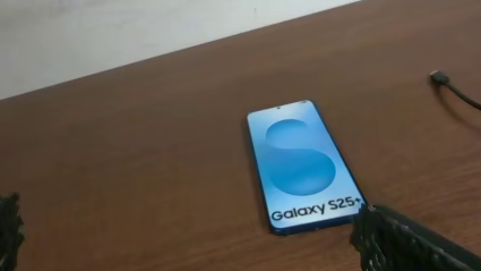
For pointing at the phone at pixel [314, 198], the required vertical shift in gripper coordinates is down.
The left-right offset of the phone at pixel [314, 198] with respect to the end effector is 95 mm to the right.
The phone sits 293 mm from the camera.
